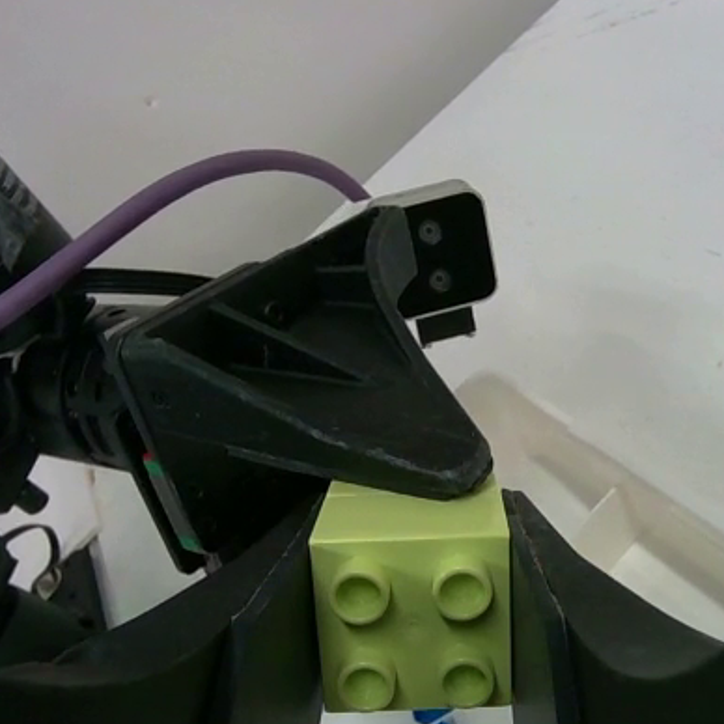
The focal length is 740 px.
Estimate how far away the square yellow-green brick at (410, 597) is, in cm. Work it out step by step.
Physical size ~ 3.5 cm
Opposite edges: (408, 497), (413, 708)
Size in the image = sqrt((413 - 408)**2 + (708 - 497)**2) = 211 px
Depth = focal length * physical size / size in the image = 740 * 3.5 / 211 = 12.3 cm
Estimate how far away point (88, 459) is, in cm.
24.3
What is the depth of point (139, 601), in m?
0.505
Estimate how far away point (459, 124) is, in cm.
68.2
